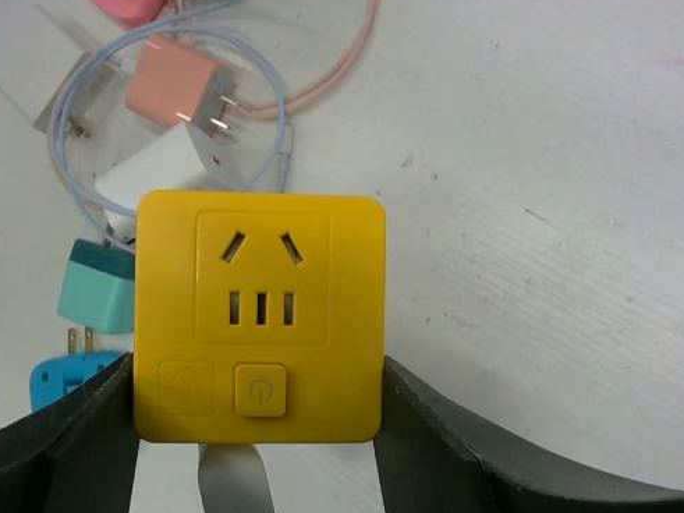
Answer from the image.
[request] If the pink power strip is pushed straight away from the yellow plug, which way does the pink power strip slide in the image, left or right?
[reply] Left.
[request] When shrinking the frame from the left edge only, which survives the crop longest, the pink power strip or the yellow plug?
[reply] The yellow plug.
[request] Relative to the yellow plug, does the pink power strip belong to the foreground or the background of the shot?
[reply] The background.
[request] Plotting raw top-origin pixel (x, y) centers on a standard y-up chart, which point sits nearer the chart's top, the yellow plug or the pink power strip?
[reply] The yellow plug.
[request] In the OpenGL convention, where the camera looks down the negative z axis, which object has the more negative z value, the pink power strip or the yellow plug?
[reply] The pink power strip.
